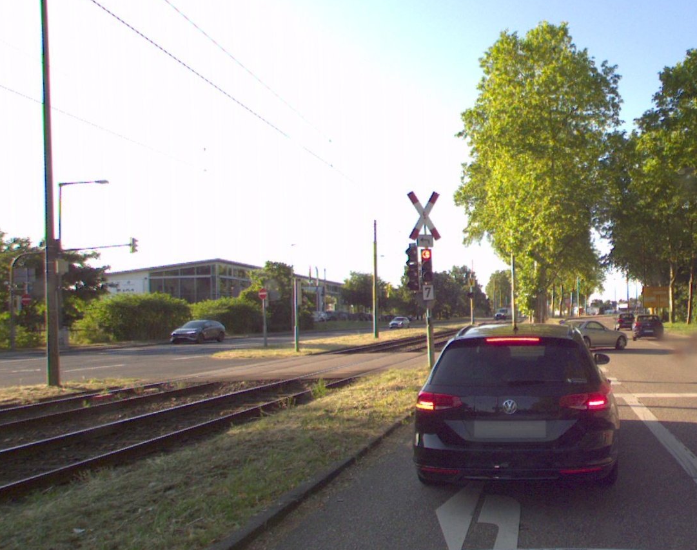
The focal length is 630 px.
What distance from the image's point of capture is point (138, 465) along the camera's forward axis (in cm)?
701

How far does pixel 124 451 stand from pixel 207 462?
186 cm

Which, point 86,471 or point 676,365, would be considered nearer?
point 86,471

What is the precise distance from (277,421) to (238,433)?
701mm

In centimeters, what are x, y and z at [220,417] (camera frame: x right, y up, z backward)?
(-198, -241, -1160)

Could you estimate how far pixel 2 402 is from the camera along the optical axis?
48.7 feet

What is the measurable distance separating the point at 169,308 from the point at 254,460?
51.5 metres

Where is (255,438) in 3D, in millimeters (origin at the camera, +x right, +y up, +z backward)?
(-994, -1928, -7995)

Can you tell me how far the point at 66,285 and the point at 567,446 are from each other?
1862 inches

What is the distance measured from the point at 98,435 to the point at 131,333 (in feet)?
146

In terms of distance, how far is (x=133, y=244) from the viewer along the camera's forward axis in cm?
3951

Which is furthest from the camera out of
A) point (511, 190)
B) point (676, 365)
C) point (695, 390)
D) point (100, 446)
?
point (511, 190)

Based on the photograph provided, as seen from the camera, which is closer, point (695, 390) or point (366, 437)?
point (366, 437)

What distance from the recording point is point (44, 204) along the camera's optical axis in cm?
1752

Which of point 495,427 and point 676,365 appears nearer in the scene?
point 495,427

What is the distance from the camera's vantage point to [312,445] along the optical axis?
7118 mm

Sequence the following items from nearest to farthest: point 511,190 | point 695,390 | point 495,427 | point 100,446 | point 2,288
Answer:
point 495,427 → point 100,446 → point 695,390 → point 511,190 → point 2,288

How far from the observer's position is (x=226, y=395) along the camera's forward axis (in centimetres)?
1518

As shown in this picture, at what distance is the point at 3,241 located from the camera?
155 ft

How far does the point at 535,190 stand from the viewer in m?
33.5

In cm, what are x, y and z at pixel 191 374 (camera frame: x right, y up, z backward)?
(-429, -297, -2068)

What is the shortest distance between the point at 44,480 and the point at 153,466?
1099 millimetres

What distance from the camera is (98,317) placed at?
5401 centimetres
